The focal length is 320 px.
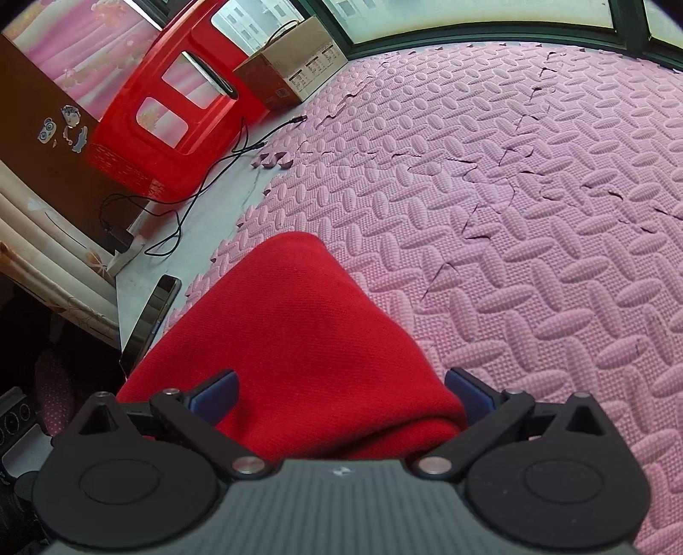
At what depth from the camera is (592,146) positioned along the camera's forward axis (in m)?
0.166

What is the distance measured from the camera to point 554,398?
123 mm

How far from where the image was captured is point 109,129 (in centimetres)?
43.6

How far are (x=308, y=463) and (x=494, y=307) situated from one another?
0.468ft

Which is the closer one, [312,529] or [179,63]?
[312,529]

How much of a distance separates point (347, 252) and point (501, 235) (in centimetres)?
11.8

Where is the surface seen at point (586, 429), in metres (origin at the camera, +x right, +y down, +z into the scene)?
(0.070, 0.038, 0.064)

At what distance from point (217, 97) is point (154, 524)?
1.168 metres

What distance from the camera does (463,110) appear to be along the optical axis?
0.860ft

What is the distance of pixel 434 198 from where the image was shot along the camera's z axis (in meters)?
0.227

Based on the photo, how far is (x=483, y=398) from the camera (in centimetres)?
9.6

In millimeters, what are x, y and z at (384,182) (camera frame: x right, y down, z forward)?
(39, -101, 269)

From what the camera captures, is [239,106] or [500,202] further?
[239,106]

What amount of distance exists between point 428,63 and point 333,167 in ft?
0.773

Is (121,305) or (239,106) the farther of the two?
(239,106)

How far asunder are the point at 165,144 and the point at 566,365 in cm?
71.4

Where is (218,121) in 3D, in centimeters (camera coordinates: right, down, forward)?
(-27.6, -39.6, 60.4)

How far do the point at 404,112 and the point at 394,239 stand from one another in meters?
0.188

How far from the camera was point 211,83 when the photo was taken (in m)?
0.934

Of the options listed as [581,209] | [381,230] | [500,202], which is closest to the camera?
[581,209]

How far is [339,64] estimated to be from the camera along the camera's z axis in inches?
22.01

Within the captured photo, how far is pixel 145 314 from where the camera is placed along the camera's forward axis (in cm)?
42.3

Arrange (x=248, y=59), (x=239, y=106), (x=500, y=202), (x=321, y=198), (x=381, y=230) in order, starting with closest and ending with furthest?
(x=500, y=202) → (x=381, y=230) → (x=321, y=198) → (x=248, y=59) → (x=239, y=106)
